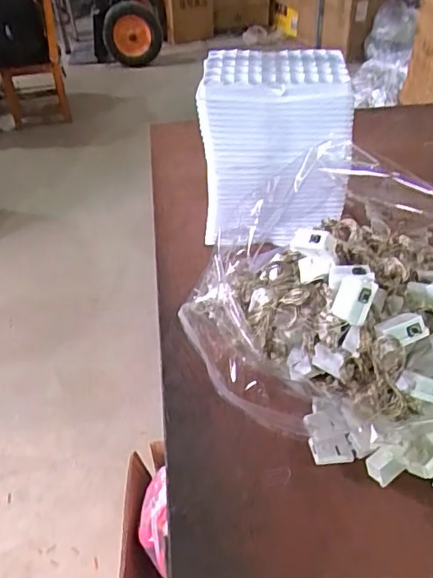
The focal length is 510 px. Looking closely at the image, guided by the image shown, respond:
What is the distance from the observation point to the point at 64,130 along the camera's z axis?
8.317 feet

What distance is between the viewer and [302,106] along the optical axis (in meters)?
0.426

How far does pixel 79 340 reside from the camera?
145.5cm

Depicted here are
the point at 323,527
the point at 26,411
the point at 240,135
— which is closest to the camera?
the point at 323,527

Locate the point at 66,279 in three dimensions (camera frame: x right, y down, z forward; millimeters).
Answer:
(-486, -31, 1669)

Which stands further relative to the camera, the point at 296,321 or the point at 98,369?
the point at 98,369

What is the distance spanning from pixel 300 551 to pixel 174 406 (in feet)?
0.461

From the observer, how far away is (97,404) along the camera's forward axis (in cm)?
129.7

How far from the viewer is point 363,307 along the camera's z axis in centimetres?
29.9

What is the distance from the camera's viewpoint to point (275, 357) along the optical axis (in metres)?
0.357

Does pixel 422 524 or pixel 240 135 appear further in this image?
pixel 240 135

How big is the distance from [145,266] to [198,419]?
1.186 metres

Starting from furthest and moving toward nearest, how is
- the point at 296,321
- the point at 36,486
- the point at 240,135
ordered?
1. the point at 36,486
2. the point at 240,135
3. the point at 296,321

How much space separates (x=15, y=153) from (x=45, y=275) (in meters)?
1.040

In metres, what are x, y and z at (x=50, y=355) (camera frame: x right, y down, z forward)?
(-0.466, 0.187, 1.433)

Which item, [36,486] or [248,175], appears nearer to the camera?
[248,175]

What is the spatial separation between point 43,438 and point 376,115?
98.9 cm

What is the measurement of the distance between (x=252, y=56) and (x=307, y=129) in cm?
8.6

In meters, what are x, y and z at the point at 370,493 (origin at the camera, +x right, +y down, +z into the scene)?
(0.100, 0.133, 0.328)

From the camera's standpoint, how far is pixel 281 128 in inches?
17.28

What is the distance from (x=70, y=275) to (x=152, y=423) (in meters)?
0.682

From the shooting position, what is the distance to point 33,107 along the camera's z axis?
2553mm

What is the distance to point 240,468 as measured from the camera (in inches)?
13.63
